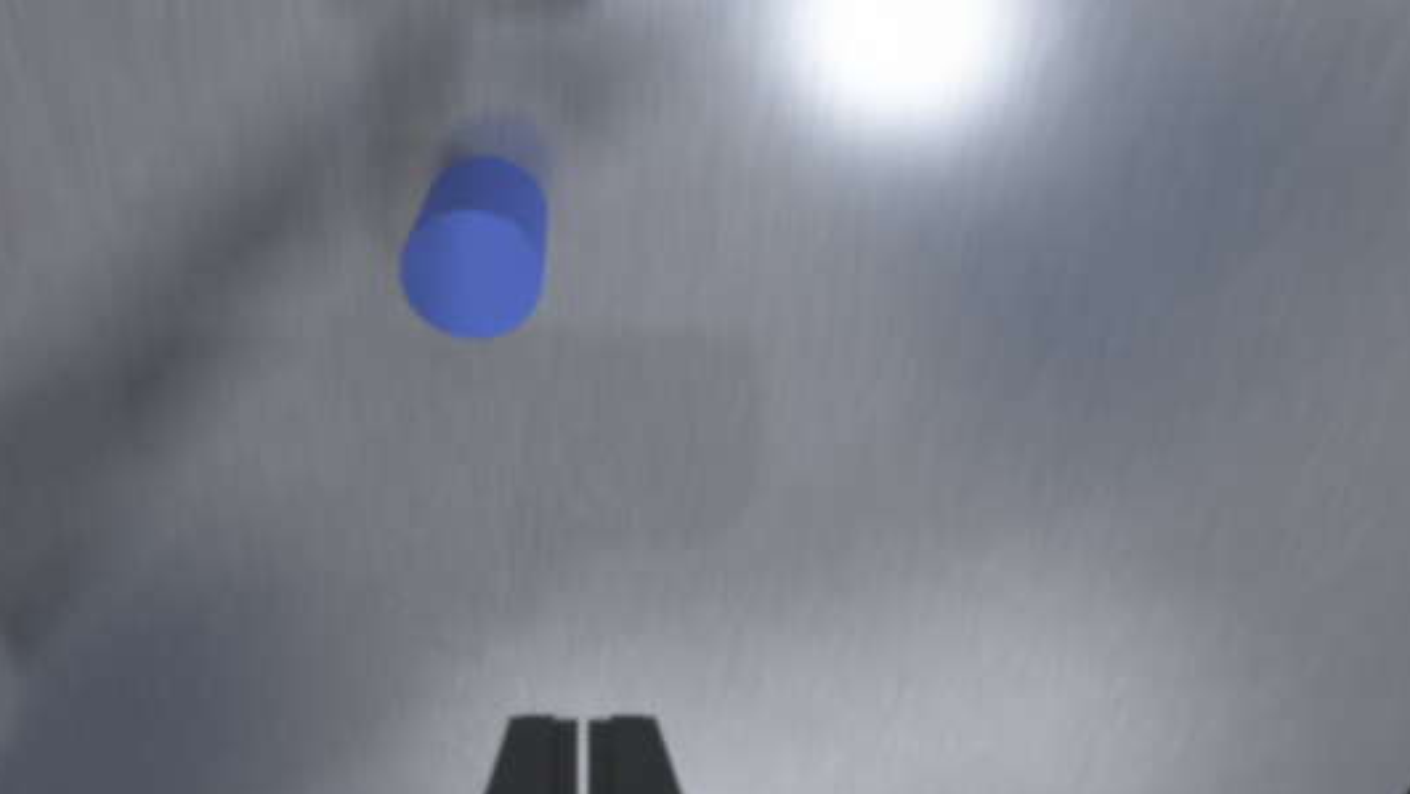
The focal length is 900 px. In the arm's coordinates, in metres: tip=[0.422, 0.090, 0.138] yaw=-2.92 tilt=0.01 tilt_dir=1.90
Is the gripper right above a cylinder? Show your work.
Cylinder: at (476, 248)
Spot straight below the gripper: (581, 280)
Gap right in the picture ≈ -0.018 m
Gap up in the picture ≈ 0.020 m
Picture right, in the arm's axes = (cos(yaw), sin(yaw)) = (cos(-2.92), sin(-2.92)) = (-0.976, -0.220)
Picture up, in the arm's axes = (-sin(yaw), cos(yaw)) = (0.220, -0.976)
Move = gap right × picture right + gap up × picture up = -0.018 × (-0.976, -0.220) + 0.020 × (0.220, -0.976) = (0.022, -0.016) m
Goal = tip + move = (0.422, 0.090) + (0.022, -0.016) = (0.444, 0.074) m
Length of the move = √(0.022² + (-0.016)²) = 0.027 m
Lined up (within 0.02 m)? 0.027 ≥ 0.02, so no
